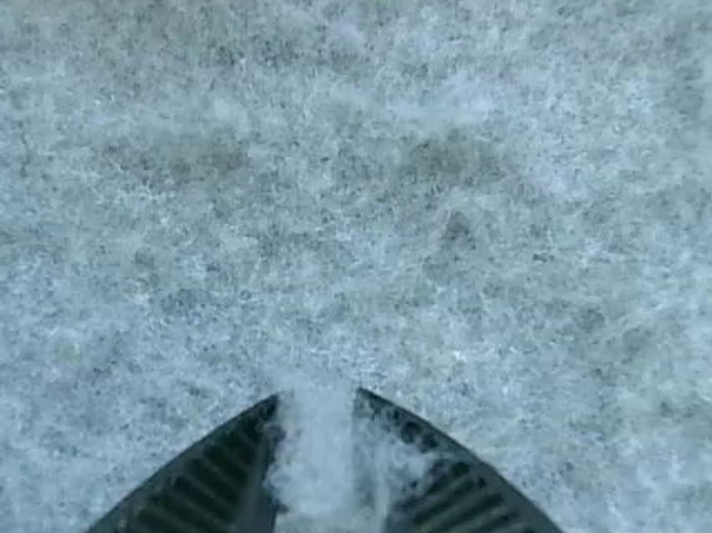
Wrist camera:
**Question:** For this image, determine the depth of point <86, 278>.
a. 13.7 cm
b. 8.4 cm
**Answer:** a

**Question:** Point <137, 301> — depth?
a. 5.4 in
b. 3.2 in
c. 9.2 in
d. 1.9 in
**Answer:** a

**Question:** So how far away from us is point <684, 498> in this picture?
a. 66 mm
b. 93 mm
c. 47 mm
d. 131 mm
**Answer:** d

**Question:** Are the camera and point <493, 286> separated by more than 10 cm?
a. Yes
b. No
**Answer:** a

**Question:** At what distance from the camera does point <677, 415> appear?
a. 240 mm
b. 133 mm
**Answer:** b

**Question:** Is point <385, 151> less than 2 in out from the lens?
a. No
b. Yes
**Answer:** a

